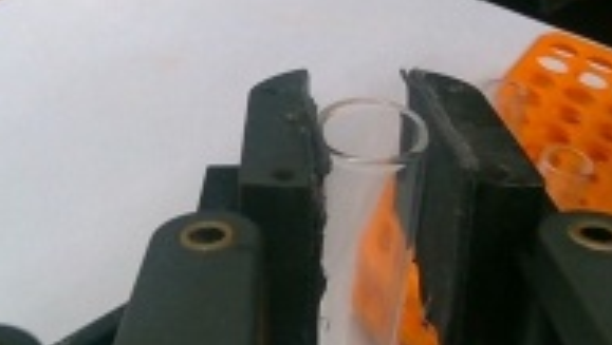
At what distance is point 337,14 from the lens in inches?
19.92

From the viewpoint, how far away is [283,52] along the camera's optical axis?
46.0 centimetres

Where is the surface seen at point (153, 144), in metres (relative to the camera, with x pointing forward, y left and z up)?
(0.374, 0.083, 0.016)

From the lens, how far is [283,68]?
17.51 inches

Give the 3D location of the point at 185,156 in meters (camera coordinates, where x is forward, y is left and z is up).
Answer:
(0.369, 0.065, 0.009)

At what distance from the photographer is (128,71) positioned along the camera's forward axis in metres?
0.422

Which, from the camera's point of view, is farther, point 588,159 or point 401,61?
point 401,61

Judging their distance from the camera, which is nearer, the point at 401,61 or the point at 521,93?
the point at 521,93

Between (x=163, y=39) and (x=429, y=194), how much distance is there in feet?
1.282

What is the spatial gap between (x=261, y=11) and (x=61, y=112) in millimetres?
177

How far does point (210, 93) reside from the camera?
41.6 centimetres

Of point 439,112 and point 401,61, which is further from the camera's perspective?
point 401,61

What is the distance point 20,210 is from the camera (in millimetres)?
326

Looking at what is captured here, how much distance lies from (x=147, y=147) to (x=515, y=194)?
1.028ft

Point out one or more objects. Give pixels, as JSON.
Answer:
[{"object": "clear glass test tube", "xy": [347, 276]}]

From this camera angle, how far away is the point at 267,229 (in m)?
0.080

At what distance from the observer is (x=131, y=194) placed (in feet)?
1.128
